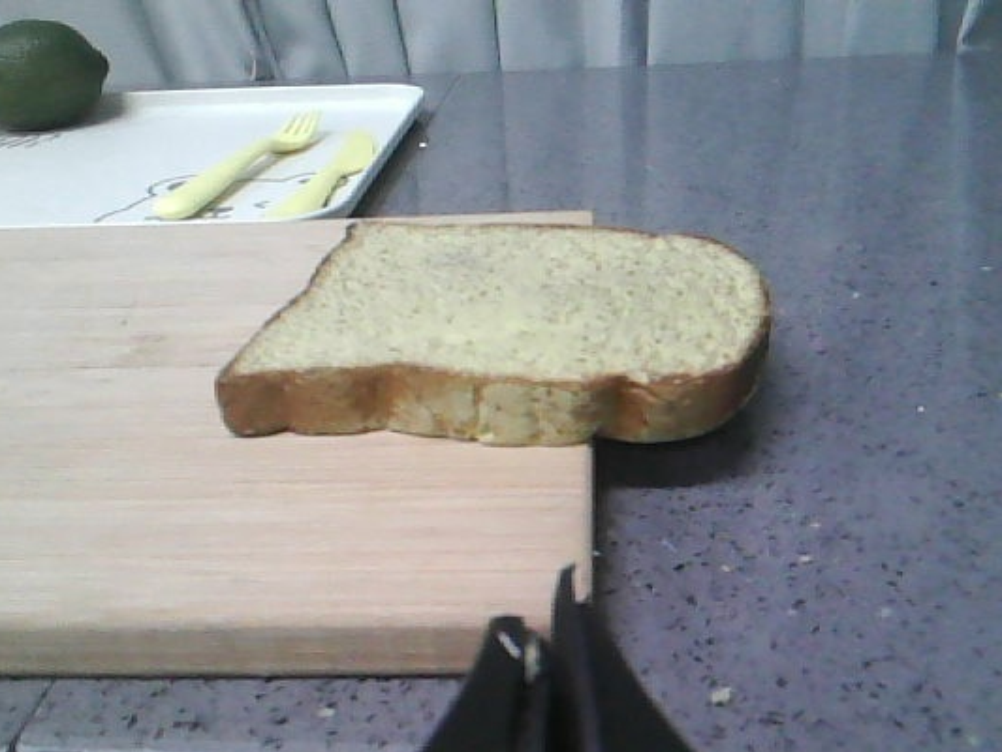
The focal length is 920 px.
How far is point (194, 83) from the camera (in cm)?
73.6
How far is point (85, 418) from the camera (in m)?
0.26
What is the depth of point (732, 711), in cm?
18.3
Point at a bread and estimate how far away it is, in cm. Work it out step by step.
Location: (487, 333)
Opposite edges: (259, 331), (768, 337)
Apparent span = √((768 - 259)² + (337 - 331)²) = 509 px
Actual span ≈ 14.3 cm
Distance from the camera = focal length · actual span / apparent span = 920 · 14.3 / 509 = 25.8 cm
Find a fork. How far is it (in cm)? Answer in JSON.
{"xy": [187, 198], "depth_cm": 44.0}
